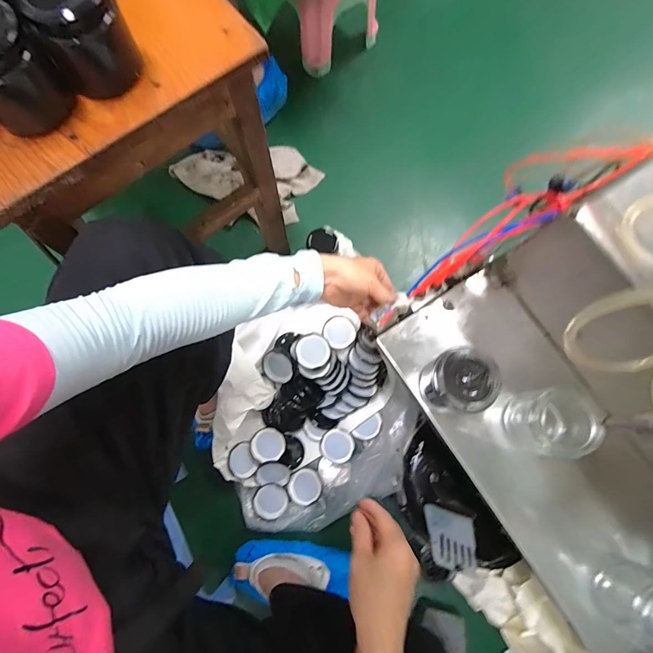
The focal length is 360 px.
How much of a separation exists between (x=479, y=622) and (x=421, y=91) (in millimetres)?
1156

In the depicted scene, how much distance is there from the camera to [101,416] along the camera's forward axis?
38.1 cm

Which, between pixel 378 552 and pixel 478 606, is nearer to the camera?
pixel 378 552

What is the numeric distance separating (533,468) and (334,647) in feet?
1.276

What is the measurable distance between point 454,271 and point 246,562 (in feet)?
1.826

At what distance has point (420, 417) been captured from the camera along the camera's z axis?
0.653 m

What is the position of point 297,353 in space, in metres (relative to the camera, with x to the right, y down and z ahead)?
(-0.055, 0.051, 0.666)

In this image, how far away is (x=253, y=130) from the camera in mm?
433

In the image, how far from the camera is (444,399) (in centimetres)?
36.3

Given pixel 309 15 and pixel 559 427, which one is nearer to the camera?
pixel 559 427

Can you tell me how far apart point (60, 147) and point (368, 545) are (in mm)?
459

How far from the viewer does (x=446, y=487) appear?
2.244 ft

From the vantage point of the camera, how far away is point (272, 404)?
0.673 metres

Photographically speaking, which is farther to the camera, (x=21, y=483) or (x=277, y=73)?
(x=277, y=73)

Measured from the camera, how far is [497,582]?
0.587 metres

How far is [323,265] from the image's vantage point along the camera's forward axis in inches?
15.86

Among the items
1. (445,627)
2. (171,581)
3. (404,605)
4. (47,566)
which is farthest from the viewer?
(445,627)

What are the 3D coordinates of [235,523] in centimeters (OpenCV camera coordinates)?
(-16.4, 35.5, 63.9)

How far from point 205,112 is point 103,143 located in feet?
0.357

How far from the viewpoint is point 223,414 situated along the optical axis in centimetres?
57.6

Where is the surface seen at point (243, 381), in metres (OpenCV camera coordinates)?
(-0.135, 0.090, 0.583)

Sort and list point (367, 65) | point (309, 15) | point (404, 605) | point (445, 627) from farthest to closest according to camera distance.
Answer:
point (367, 65), point (309, 15), point (445, 627), point (404, 605)

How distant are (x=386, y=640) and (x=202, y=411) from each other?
1.434 feet
